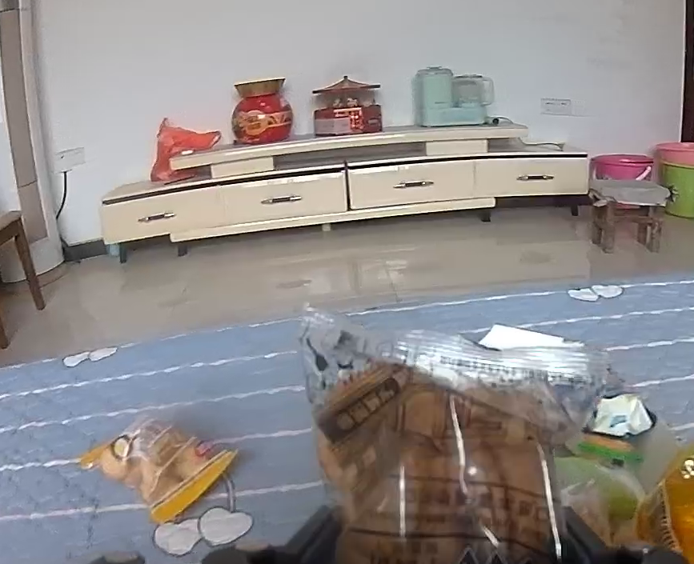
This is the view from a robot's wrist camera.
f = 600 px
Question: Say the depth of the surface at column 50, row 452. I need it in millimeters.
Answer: about 468 millimeters

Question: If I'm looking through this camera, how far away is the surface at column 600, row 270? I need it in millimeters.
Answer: about 2120 millimeters

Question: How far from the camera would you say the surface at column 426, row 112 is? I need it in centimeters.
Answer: about 273.8 centimeters

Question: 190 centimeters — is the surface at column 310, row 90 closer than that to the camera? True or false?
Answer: false

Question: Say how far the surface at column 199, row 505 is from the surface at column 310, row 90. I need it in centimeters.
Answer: about 261.1 centimeters

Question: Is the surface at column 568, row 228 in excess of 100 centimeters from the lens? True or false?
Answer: true

